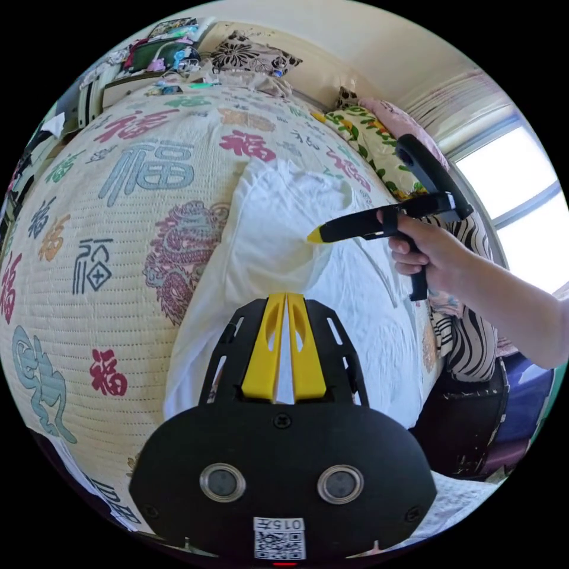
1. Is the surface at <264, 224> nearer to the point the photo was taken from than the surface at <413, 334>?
Yep
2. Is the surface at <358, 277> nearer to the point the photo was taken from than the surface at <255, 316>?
Nope
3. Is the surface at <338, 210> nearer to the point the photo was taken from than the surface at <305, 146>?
Yep
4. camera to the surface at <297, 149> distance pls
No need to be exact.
15 inches
